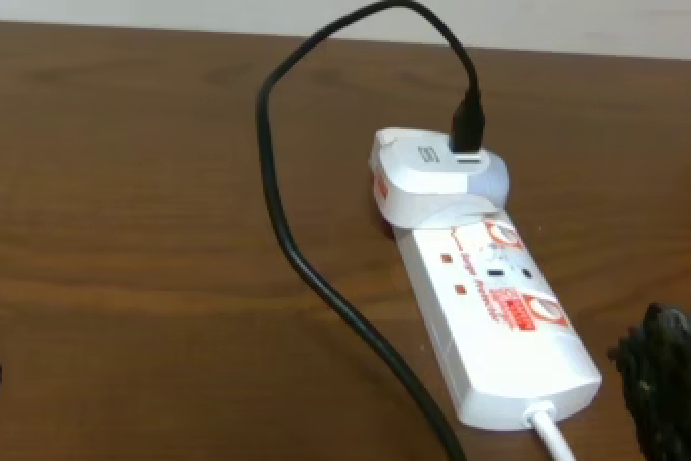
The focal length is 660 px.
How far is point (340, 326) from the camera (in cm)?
31.9
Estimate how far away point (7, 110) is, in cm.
46.4
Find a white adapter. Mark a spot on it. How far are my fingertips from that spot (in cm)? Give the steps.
Where the fingertips would meet: pixel (285, 375), depth ≈ 9.5 cm
White adapter: pixel (520, 371), depth ≈ 27.4 cm
Ahead = object depth - fingertip depth = 27.4 - 9.5 = 17.9 cm
Right of the fingertips ≈ 9.8 cm
Down from the fingertips ≈ 6.4 cm
Straight-line distance = √(ahead² + right² + down²) = √(17.9² + 9.8² + 6.4²) = 21.4 cm
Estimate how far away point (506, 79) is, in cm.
58.5
